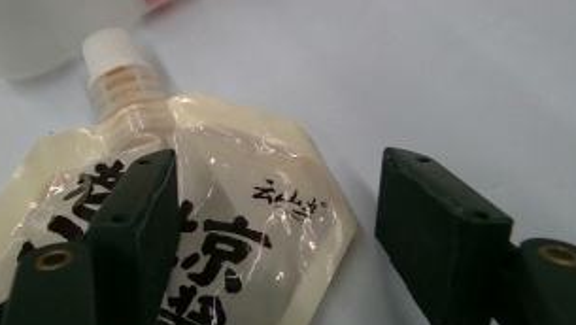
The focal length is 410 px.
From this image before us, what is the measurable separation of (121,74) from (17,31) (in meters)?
0.04

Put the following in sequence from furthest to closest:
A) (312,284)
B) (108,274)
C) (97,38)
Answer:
(97,38) > (312,284) > (108,274)

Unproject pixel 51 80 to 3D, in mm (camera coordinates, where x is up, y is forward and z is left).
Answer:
(30, 138, 85)

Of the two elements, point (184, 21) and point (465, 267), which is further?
point (184, 21)

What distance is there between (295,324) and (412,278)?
0.092 ft

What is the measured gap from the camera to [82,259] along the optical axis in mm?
59

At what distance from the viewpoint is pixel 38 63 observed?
0.424 feet

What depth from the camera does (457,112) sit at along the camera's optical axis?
4.86 inches

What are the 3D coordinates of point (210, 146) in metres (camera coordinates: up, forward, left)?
(0.004, 0.112, 0.022)

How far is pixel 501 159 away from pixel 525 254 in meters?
0.06

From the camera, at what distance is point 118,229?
0.203 ft

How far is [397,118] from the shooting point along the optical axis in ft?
0.41

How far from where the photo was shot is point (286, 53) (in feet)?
0.45

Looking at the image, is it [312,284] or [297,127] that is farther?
[297,127]

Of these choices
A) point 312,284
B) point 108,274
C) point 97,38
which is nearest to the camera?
point 108,274

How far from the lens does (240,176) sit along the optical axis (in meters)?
0.11

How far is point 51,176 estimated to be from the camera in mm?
109

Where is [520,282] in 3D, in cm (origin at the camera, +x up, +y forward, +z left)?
(-1.8, 6.5, -3.4)

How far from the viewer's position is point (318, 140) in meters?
0.12

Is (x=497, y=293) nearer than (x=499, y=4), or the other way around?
(x=497, y=293)

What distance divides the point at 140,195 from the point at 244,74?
0.07 metres

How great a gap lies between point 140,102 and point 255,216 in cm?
4.9

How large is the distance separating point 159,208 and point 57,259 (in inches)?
0.75
